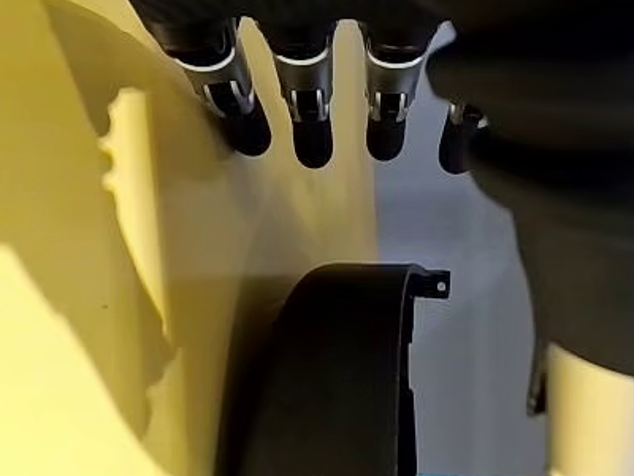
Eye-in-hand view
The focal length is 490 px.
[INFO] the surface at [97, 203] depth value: 11.7 centimeters
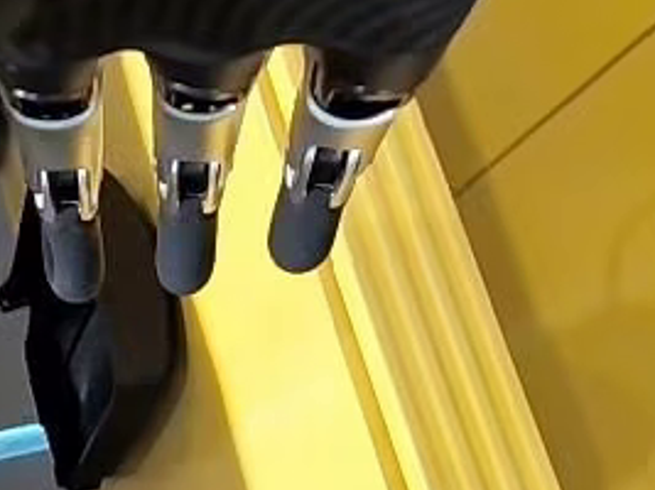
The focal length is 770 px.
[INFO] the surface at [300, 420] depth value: 22.1 centimeters
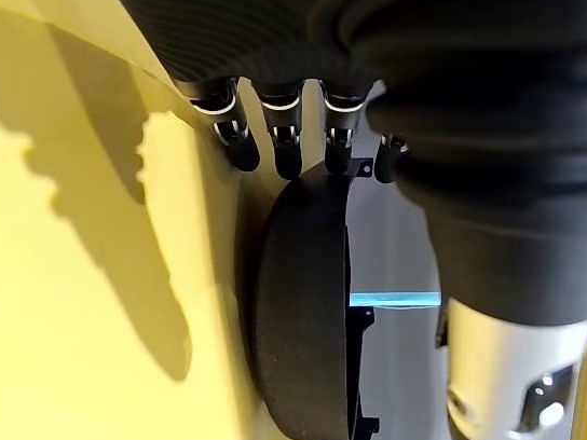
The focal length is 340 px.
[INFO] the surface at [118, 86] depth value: 10.8 centimeters
